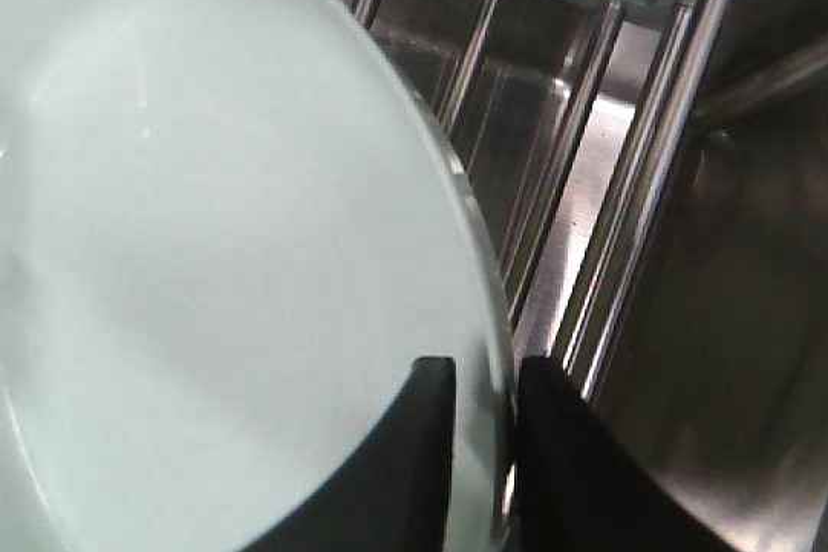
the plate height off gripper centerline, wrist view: up: 1.1 cm
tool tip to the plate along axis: 5.2 cm
